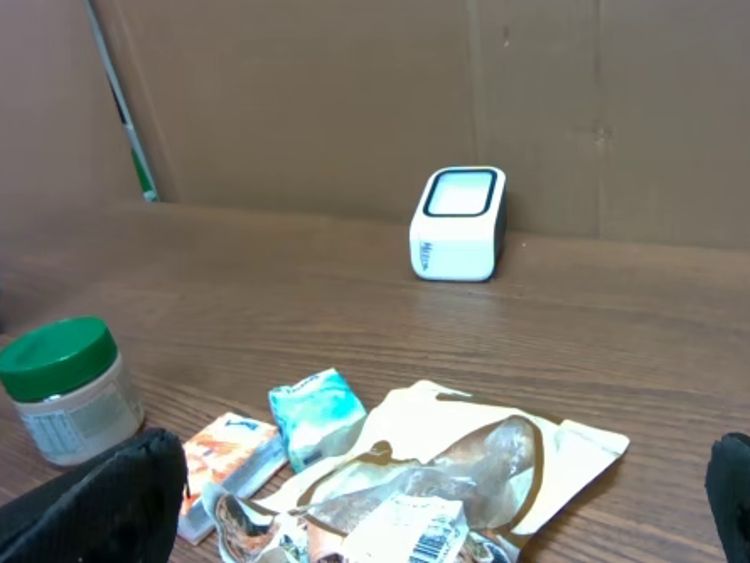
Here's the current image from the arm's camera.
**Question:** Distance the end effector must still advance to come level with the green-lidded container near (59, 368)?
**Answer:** Approximately 0.212 metres.

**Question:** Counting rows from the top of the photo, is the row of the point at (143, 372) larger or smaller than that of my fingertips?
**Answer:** Smaller.

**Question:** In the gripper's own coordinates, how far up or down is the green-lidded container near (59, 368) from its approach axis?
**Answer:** 0.138 metres down.

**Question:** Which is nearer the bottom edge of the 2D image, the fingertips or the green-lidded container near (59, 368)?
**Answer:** The fingertips.

